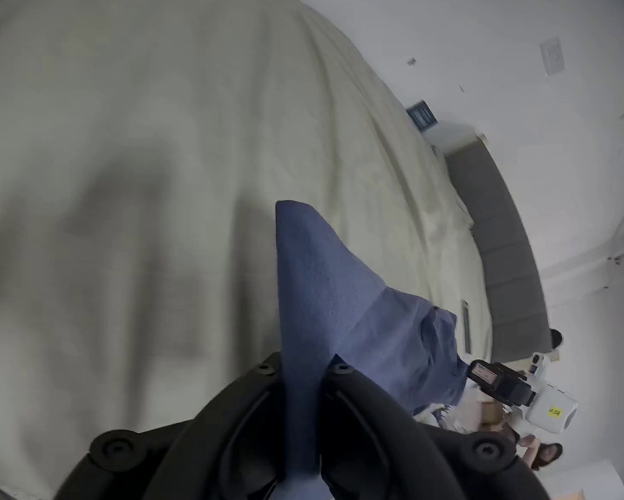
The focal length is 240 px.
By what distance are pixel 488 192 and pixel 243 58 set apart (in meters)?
1.216

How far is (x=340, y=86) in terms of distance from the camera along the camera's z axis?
0.379m

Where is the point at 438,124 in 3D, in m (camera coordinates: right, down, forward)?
(0.711, -0.694, 1.117)

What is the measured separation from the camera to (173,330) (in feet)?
0.354

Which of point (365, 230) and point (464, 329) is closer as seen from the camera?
point (365, 230)

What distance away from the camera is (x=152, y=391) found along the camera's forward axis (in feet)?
0.297

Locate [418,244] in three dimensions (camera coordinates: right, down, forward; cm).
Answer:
(19.8, -1.0, 42.5)

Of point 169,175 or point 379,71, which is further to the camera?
point 379,71

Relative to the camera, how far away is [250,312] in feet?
0.477

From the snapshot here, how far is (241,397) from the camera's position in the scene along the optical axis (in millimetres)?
69

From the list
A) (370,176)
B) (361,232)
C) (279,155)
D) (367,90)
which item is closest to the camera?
(279,155)

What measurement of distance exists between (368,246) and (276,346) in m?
0.172

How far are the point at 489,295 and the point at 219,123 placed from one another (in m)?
1.104

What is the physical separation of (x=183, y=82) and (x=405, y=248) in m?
0.363

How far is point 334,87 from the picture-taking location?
355 millimetres

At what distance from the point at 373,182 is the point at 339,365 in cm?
30.5

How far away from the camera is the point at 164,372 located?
0.098 m

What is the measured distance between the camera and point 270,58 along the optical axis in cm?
24.1

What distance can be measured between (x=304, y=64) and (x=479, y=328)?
943mm

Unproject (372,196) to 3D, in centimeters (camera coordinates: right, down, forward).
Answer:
(8.5, -7.5, 32.9)

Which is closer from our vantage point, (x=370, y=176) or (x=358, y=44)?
(x=370, y=176)

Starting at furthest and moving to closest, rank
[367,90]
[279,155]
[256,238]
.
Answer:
[367,90] > [279,155] > [256,238]

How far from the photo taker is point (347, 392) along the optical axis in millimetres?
72
